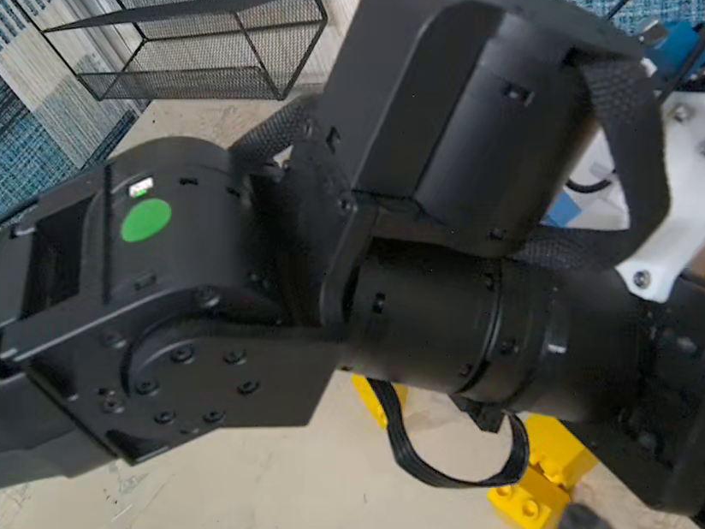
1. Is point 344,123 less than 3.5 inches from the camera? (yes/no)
No.
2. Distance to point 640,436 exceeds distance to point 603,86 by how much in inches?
2.6
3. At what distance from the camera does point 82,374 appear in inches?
5.2
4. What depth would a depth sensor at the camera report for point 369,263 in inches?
6.7
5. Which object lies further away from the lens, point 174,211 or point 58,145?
point 58,145
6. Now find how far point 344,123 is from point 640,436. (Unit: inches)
5.4
